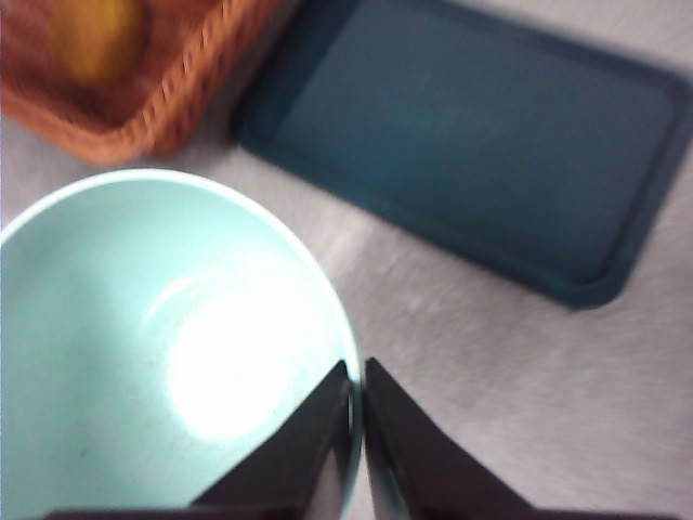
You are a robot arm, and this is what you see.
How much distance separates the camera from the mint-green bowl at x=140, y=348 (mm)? 178 mm
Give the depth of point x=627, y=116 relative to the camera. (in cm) 29.3 cm
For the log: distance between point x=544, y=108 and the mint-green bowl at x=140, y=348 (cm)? 26.3 cm
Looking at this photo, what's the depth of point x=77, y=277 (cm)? 16.3 cm
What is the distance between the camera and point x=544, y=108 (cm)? 30.3 cm
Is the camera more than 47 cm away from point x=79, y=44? No
